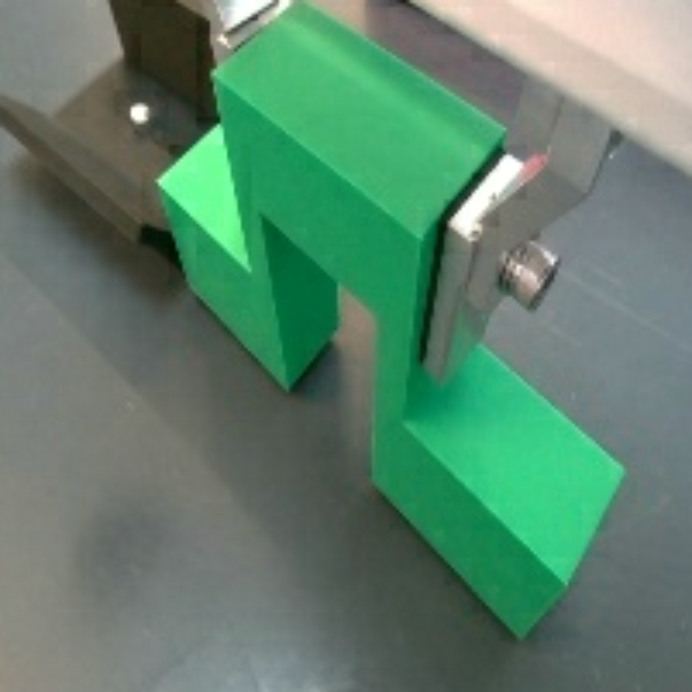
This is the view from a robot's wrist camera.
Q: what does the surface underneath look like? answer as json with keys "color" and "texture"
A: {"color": "dark grey", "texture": "smooth"}
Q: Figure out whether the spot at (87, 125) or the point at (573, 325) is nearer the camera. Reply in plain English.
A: When the point at (573, 325) and the spot at (87, 125) are compared by distance to the camera, the closer is the point at (573, 325).
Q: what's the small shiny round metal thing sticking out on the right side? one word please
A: screw
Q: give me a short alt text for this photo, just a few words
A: green arch-shaped block between gripper fingers
